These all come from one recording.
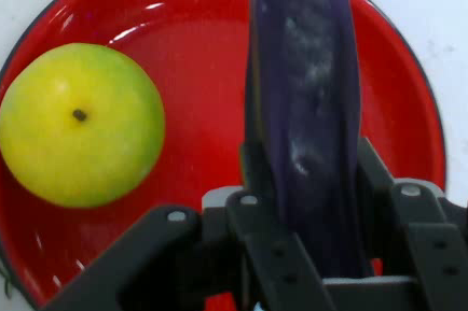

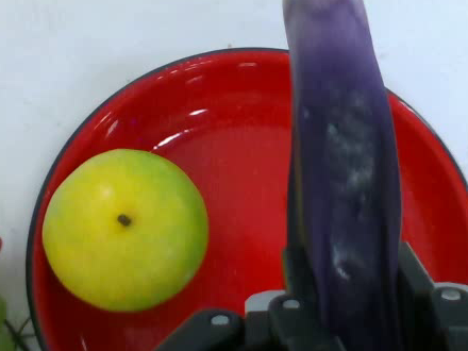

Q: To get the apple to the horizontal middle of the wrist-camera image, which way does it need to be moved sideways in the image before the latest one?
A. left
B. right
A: B.
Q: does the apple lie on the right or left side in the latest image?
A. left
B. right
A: A.
